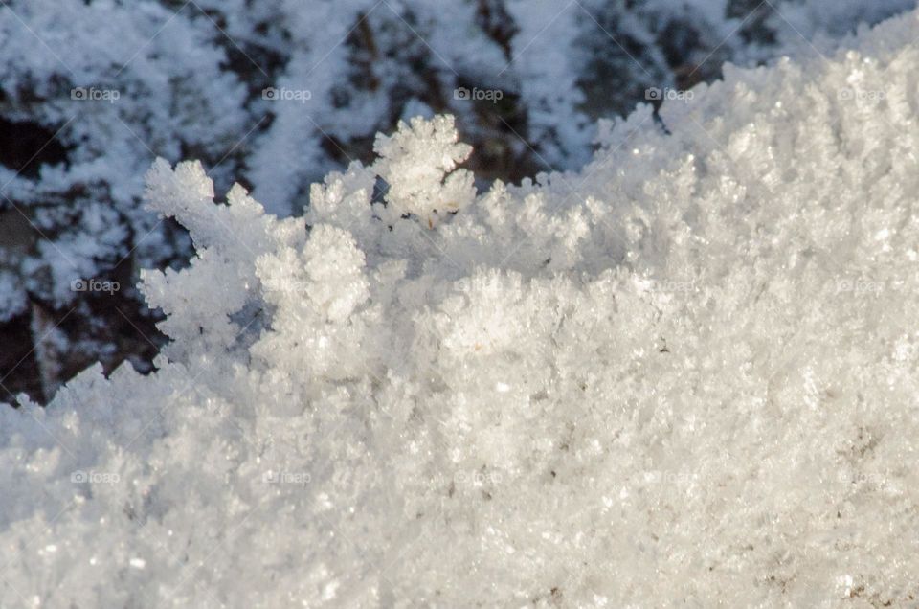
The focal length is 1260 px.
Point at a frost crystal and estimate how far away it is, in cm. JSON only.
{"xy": [425, 169], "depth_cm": 24.7}
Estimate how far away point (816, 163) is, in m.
0.244
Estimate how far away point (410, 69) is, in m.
0.321
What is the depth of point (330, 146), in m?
0.319
